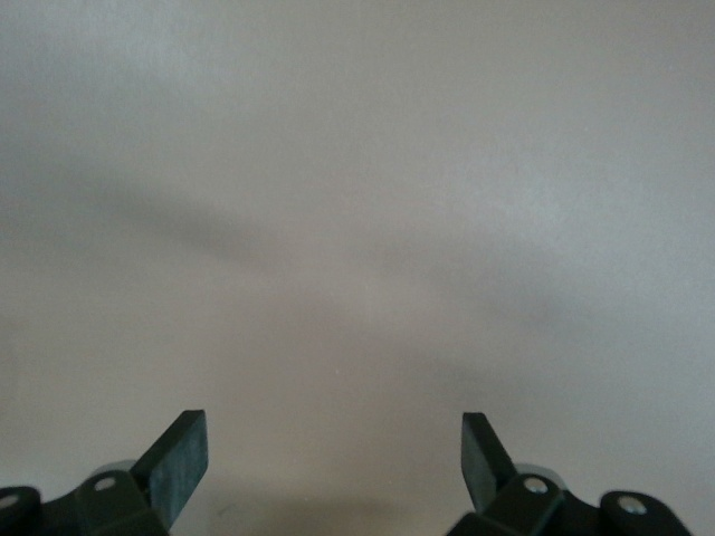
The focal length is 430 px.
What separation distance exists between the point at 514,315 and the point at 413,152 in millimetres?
164

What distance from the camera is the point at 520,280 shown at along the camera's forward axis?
1.192ft

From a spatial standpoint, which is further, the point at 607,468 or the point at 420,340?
the point at 607,468

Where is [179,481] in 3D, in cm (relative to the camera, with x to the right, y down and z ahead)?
(-5.4, 6.2, 12.7)

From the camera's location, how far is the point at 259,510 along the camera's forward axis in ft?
1.337

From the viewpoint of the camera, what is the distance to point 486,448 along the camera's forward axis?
12.6 centimetres

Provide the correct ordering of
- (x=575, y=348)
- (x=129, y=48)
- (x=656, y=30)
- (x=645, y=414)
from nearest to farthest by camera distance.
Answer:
(x=129, y=48)
(x=656, y=30)
(x=575, y=348)
(x=645, y=414)

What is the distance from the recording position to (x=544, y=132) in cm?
33.0

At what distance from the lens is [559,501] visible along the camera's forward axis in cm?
10.0

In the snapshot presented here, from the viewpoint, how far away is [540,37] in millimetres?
311

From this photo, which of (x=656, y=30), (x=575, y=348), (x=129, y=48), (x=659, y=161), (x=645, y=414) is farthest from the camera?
(x=645, y=414)

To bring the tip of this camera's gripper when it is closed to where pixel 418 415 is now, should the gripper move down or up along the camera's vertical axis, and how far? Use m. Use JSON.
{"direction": "down", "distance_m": 0.068}

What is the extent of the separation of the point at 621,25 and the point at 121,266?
41.5cm

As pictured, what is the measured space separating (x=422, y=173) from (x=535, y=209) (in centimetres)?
9.7

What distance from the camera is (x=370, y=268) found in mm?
350

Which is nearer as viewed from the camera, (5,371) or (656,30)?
(656,30)

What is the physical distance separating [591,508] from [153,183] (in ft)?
1.060

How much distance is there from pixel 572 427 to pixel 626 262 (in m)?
0.164

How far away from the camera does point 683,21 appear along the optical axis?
1.035ft

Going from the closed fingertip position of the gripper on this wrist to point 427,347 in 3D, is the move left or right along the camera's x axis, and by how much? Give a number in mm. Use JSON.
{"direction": "right", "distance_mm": 67}

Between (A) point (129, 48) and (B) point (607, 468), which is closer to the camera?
(A) point (129, 48)

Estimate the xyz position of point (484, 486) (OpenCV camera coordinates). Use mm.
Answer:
(35, 61, 124)

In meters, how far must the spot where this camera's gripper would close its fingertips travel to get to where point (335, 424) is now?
0.236

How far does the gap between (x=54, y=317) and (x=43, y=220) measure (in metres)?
0.078

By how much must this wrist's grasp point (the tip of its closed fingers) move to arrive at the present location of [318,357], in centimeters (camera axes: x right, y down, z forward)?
(-2.5, 1.0, 20.4)

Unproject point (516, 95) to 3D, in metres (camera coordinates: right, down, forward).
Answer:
(0.116, -0.132, 0.321)

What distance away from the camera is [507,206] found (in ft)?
1.129
